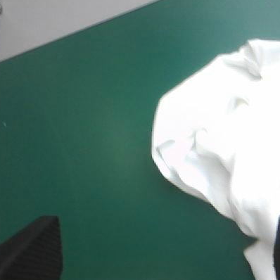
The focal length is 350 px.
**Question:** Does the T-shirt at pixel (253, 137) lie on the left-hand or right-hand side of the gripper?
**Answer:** Right

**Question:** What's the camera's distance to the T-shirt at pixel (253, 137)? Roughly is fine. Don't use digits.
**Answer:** Thirty-seven centimetres

